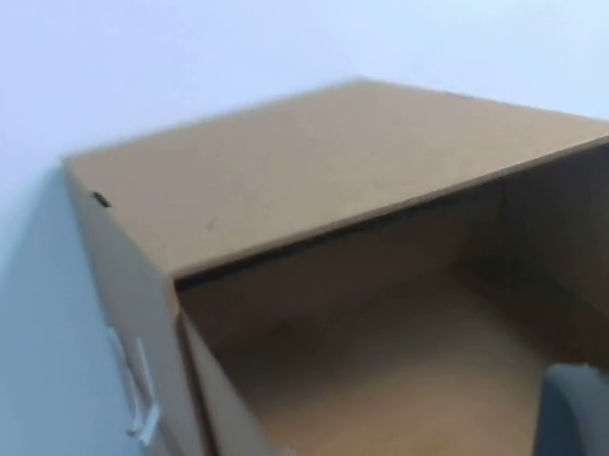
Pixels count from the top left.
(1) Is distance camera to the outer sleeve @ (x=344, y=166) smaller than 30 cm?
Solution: No.
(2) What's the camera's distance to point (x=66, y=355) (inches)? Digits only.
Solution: 23.3
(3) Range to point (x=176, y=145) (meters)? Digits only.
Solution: 0.528
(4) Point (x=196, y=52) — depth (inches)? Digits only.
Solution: 21.6
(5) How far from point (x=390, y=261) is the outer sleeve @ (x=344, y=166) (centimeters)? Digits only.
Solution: 14.8
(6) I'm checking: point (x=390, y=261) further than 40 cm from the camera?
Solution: Yes.
